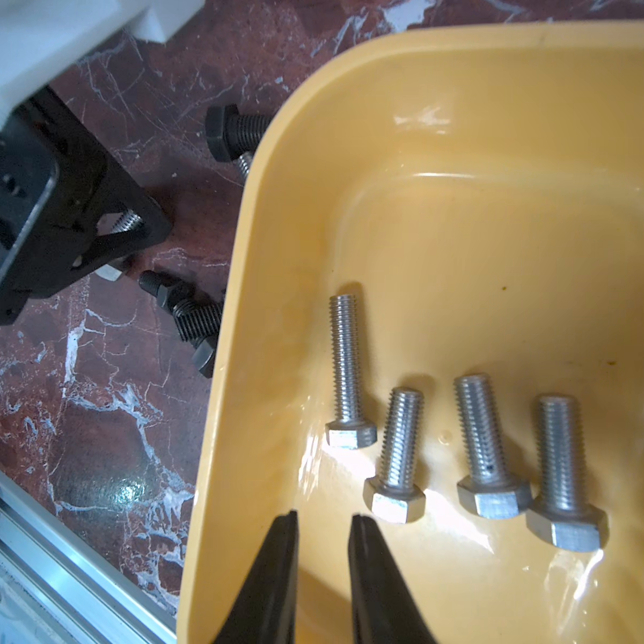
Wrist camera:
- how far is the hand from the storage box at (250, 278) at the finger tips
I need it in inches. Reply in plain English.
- The gap is 3.0 inches.
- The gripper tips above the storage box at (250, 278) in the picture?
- No.
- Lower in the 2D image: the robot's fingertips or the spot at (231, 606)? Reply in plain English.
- The spot at (231, 606) is lower in the 2D image.
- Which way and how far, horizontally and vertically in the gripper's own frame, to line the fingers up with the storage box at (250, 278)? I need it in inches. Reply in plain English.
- Shift 1.0 inches left and 1.7 inches up.
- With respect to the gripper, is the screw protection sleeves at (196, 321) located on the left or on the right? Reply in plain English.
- My answer: left.
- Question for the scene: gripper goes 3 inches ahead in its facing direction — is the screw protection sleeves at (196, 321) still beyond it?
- yes
